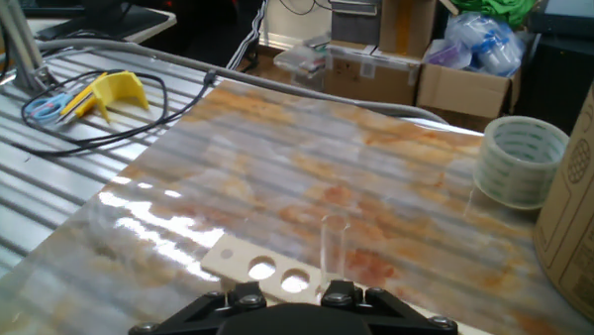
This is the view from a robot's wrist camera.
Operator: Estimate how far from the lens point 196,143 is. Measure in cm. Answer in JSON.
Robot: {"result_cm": 60.2}
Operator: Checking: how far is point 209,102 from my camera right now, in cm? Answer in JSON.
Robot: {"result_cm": 67.7}
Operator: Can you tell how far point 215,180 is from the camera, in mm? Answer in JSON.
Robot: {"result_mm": 546}
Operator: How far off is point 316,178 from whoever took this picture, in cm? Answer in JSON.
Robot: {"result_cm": 54.5}
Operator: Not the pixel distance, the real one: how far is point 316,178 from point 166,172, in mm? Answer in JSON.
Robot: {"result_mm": 186}
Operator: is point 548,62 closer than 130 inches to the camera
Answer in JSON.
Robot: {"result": true}
